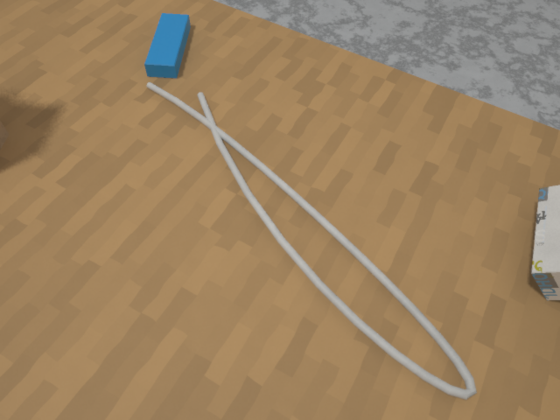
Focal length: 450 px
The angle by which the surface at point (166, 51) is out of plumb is 90 deg.
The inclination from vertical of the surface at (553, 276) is 1 deg.
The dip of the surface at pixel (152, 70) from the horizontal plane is 90 deg.
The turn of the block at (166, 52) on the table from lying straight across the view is 87 deg.
